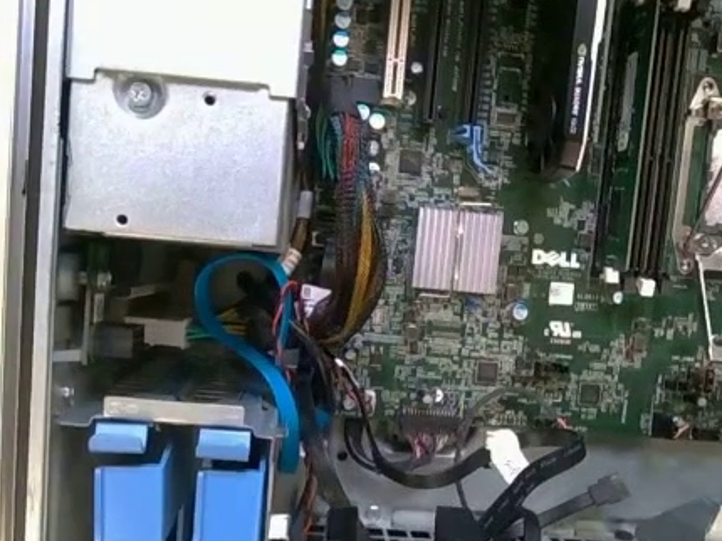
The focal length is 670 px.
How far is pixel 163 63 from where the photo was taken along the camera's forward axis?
0.19m

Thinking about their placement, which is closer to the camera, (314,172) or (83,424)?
(83,424)

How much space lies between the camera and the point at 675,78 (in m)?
0.35

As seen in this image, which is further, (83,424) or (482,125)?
(482,125)

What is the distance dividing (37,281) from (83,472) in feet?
0.27

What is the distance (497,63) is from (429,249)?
10.1 centimetres

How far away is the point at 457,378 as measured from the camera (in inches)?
13.71

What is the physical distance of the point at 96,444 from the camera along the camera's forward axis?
0.20 meters

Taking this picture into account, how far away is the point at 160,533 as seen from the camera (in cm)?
20.2

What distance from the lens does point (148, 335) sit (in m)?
0.25

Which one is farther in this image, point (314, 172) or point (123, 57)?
point (314, 172)

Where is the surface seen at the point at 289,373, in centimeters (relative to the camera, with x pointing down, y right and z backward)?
(4.2, -2.9, -26.3)

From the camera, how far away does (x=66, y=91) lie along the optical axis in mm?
190

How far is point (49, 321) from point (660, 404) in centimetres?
31.2

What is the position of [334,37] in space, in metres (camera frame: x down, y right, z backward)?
(-0.111, -0.013, -0.329)

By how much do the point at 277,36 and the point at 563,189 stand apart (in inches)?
8.00

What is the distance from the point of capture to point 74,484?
0.22 metres

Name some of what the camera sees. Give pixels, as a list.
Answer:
- blue wire [267,370]
